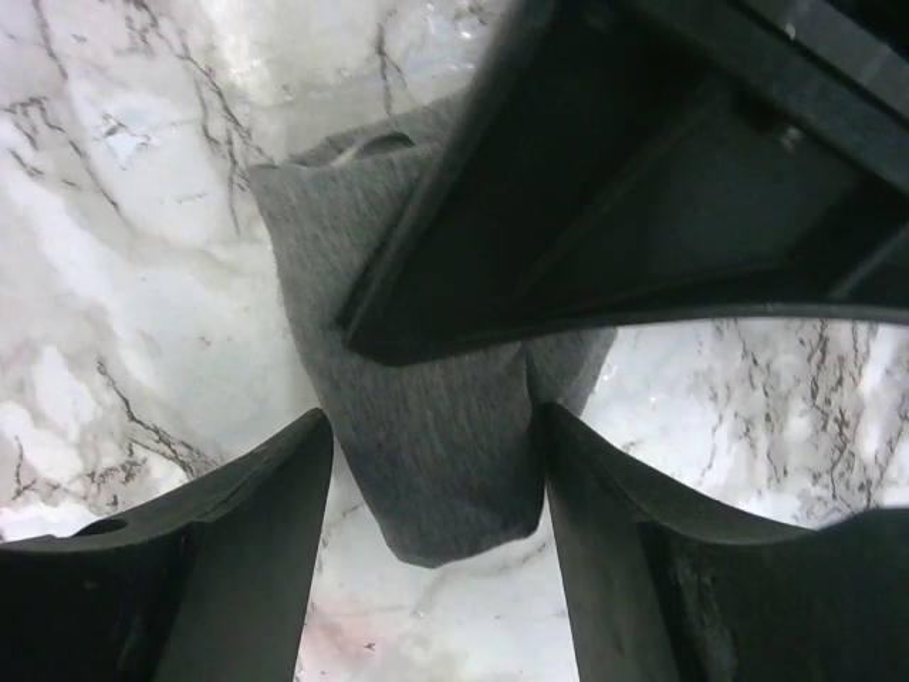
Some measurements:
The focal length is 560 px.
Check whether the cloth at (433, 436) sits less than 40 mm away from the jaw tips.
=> Yep.
